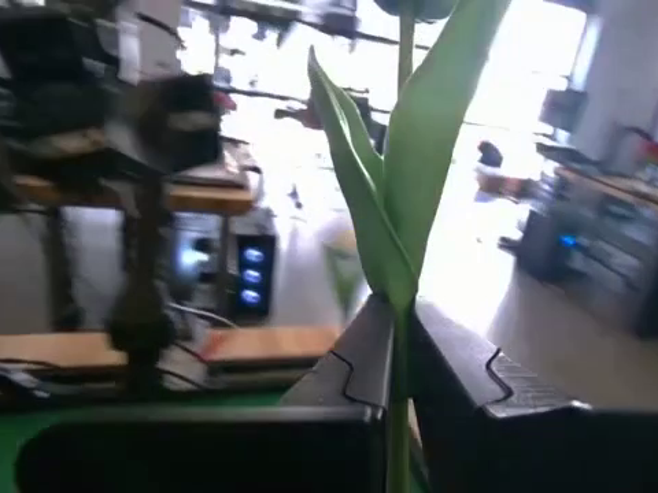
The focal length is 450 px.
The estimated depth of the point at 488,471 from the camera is 5.3 centimetres.
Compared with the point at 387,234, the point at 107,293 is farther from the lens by 225.3 centimetres.
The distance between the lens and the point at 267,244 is 227.8 centimetres.
